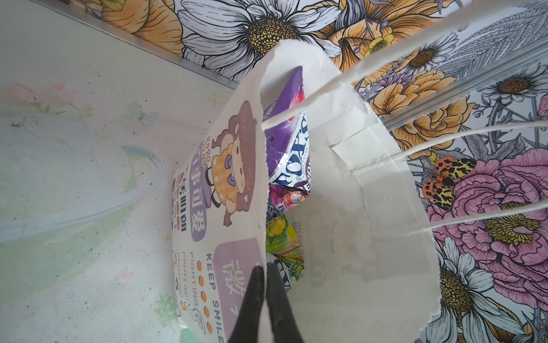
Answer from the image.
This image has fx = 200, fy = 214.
> What is the distance between the camera and the yellow-green packet near x=281, y=236 (centimeters)? Answer in a sentence.
The estimated depth of the yellow-green packet near x=281, y=236 from the camera is 24.9 centimetres.
> What is the distance between the camera and pixel x=398, y=37 (centimeters)? Answer in a sentence.
The estimated depth of pixel x=398, y=37 from the camera is 44.4 centimetres.
> What is the distance between the camera and pixel x=388, y=35 (centimeters)? Answer in a sentence.
The estimated depth of pixel x=388, y=35 from the camera is 43.6 centimetres.
> What is the distance between the camera and pixel x=340, y=52 (centimeters)? Answer in a sentence.
The estimated depth of pixel x=340, y=52 from the camera is 45.8 centimetres.
> What is the distance between the camera and pixel x=275, y=58 (centimeters)? Answer in a sentence.
The estimated depth of pixel x=275, y=58 from the camera is 13.7 centimetres.
> What is the distance between the camera and pixel x=133, y=287 (centimeters)? Answer in a sentence.
The estimated depth of pixel x=133, y=287 from the camera is 24.2 centimetres.
> Looking at this photo, what's the depth of pixel x=446, y=186 (centimeters)? Answer in a sentence.
Seen from the camera, pixel x=446, y=186 lies at a depth of 62.5 centimetres.
